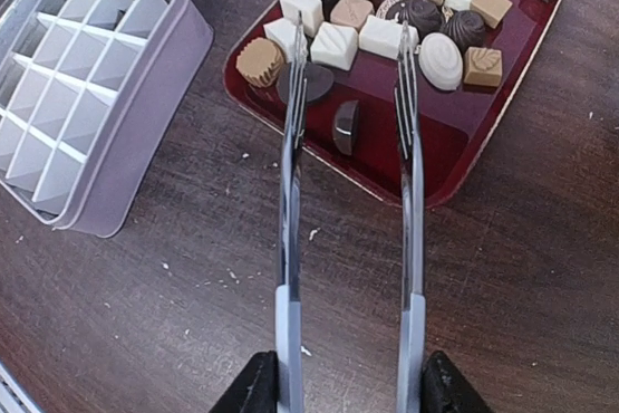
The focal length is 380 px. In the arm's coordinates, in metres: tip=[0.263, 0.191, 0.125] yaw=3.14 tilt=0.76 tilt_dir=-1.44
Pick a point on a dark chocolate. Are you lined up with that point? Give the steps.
Dark chocolate: at (349, 111)
Where the gripper would land, going straight down: (375, 329)
Gap right in the picture ≈ -0.008 m
Gap up in the picture ≈ 0.122 m
Picture right, in the arm's axes = (cos(yaw), sin(yaw)) = (cos(3.14), sin(3.14)) = (-1.000, 0.002)
Picture up, in the arm's axes = (-sin(yaw), cos(yaw)) = (-0.002, -1.000)
Move = gap right × picture right + gap up × picture up = -0.008 × (-1.000, 0.002) + 0.122 × (-0.002, -1.000) = (0.008, -0.122) m
Goal = tip + move = (0.263, 0.191) + (0.008, -0.122) = (0.271, 0.069) m
Distance to move = √(0.008² + (-0.122)²) = 0.122 m
Lined up (within 0.02 m)? 0.122 ≥ 0.02, so no
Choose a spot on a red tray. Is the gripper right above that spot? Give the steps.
Red tray: at (457, 119)
Where the gripper would land, going straight down: (375, 329)
Gap right in the picture ≈ 0.057 m
Gap up in the picture ≈ 0.120 m
Picture right, in the arm's axes = (cos(yaw), sin(yaw)) = (cos(3.14), sin(3.14)) = (-1.000, 0.002)
Picture up, in the arm's axes = (-sin(yaw), cos(yaw)) = (-0.002, -1.000)
Move = gap right × picture right + gap up × picture up = 0.057 × (-1.000, 0.002) + 0.120 × (-0.002, -1.000) = (-0.057, -0.120) m
Goal = tip + move = (0.263, 0.191) + (-0.057, -0.120) = (0.206, 0.071) m
Distance to move = √((-0.057)² + (-0.120)²) = 0.133 m
Lined up (within 0.02 m)? 0.133 ≥ 0.02, so no
